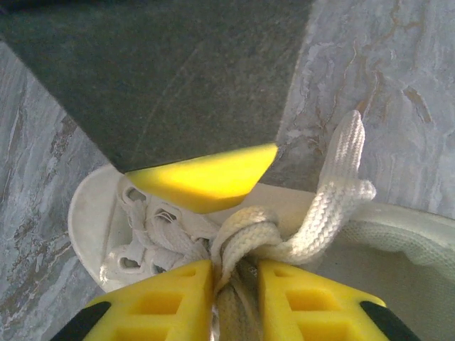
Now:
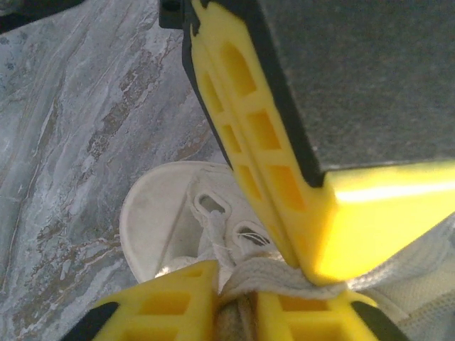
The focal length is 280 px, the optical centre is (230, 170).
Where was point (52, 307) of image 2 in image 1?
[30, 297]
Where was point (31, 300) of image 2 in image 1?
[13, 292]
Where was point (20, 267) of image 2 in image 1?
[2, 264]
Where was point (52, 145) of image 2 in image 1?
[21, 150]
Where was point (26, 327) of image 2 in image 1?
[11, 316]
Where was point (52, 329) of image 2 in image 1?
[32, 316]
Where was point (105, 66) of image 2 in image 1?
hidden
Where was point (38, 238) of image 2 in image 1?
[15, 237]
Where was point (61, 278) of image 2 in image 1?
[36, 271]
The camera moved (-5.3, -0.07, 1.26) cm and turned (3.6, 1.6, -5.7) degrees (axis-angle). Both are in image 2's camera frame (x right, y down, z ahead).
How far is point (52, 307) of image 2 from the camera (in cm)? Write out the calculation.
Same point in image 1: (30, 297)
Lens distortion: small
With the camera's turn undone = (30, 297) rotated by (-3.6, -1.6, 5.7) degrees = (-1, 300)
Shift in x = -1 - 52 = -53 px
Pixels from centre = -1 - 230 = -231 px
Depth = (focal length * move right - pixels from centre * move ahead) / shift = (280 * (-5.3) - (-231) * 1.26) / (-53) = (-1484 - (-291.06)) / (-53) = -1192.94 / (-53) = 22.5 cm
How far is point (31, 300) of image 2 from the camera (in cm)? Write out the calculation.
Same point in image 1: (13, 292)
Lens distortion: small
With the camera's turn undone = (13, 292) rotated by (-3.6, -1.6, 5.7) degrees = (-19, 293)
Shift in x = -19 - 31 = -50 px
Pixels from centre = -19 - 230 = -249 px
Depth = (focal length * move right - pixels from centre * move ahead) / shift = (280 * (-5.3) - (-249) * 1.26) / (-50) = (-1484 - (-313.74)) / (-50) = -1170.26 / (-50) = 23.4 cm
